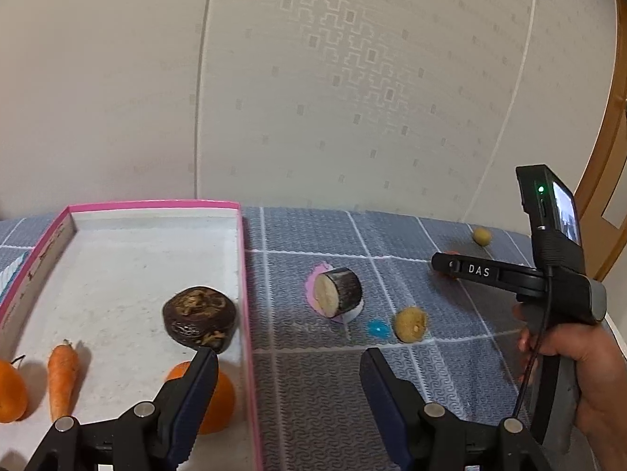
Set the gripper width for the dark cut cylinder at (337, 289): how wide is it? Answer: 4 cm.
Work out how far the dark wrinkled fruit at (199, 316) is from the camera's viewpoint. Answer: 17 cm.
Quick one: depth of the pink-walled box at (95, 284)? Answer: 20 cm.
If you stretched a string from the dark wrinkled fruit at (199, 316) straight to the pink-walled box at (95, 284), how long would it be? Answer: 11 cm.
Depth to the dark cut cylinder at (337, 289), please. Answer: 20 cm.
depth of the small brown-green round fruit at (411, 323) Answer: 20 cm.
